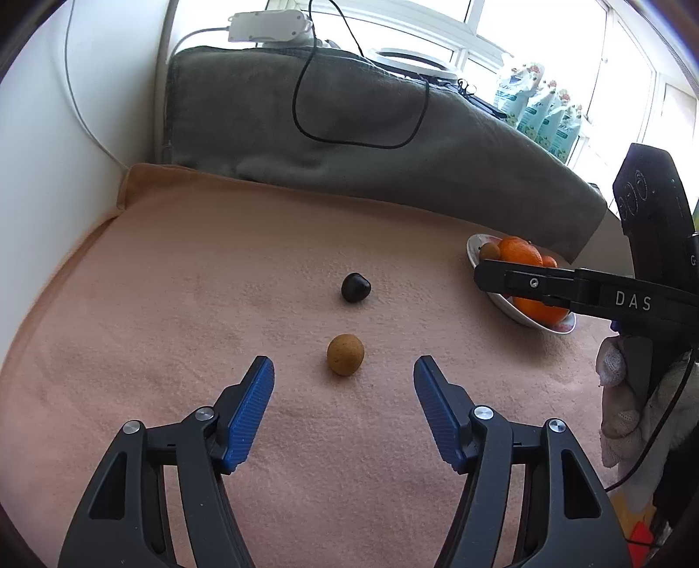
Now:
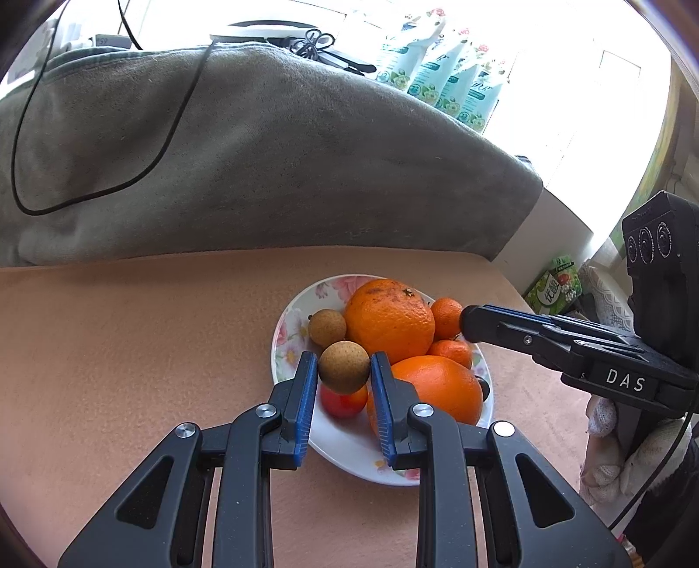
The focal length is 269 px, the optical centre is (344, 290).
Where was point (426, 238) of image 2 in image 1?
[530, 233]
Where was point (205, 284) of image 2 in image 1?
[410, 224]
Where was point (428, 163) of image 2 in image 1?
[535, 179]
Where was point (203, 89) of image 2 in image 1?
[430, 111]
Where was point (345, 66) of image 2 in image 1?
[491, 112]
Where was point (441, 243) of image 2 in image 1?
[538, 239]
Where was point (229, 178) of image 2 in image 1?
[440, 164]
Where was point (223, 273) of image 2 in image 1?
[420, 222]
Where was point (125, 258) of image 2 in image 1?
[353, 196]
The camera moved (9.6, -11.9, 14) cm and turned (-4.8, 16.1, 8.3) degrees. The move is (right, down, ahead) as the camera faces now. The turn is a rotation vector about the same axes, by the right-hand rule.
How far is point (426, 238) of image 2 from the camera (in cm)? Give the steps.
In image 1: (530, 233)
Lens distortion: too large to triangulate
Depth by eye ~ 34.4 cm
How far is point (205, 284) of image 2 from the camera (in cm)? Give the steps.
In image 1: (410, 224)
Lens distortion: too large to triangulate
Depth by eye ~ 21.3 cm
